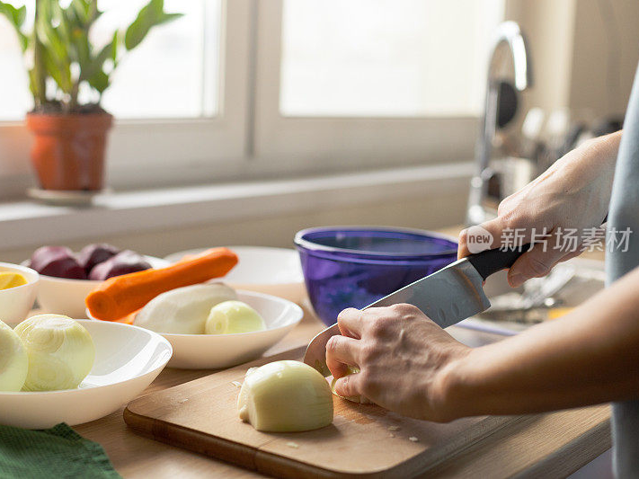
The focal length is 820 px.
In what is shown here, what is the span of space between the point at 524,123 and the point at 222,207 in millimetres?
1360

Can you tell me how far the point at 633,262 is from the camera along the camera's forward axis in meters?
0.64

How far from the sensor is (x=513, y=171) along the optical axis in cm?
200

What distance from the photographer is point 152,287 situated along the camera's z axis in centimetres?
95

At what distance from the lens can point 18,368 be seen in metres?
0.68

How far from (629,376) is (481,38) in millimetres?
2060

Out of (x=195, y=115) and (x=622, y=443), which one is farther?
(x=195, y=115)

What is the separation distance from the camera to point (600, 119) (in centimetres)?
272

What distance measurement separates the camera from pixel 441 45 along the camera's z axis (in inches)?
91.8

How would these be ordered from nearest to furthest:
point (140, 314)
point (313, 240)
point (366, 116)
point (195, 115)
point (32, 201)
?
point (140, 314) < point (313, 240) < point (32, 201) < point (195, 115) < point (366, 116)

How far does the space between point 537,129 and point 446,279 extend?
1.61 metres

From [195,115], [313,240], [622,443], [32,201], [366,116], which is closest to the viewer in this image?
[622,443]

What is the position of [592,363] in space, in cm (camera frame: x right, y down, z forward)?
(18, 8, 53)

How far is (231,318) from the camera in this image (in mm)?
888

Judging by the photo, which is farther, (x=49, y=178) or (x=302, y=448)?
(x=49, y=178)

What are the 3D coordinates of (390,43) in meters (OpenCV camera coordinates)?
(0.18, -0.51, 2.14)

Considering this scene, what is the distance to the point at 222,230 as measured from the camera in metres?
1.51

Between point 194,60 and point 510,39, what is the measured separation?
607 mm

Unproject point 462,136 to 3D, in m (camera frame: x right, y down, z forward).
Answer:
(0.41, -0.30, 2.38)

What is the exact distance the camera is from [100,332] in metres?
0.83

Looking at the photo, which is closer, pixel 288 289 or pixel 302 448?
pixel 302 448

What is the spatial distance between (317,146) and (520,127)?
0.93 meters

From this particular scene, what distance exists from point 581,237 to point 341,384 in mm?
319
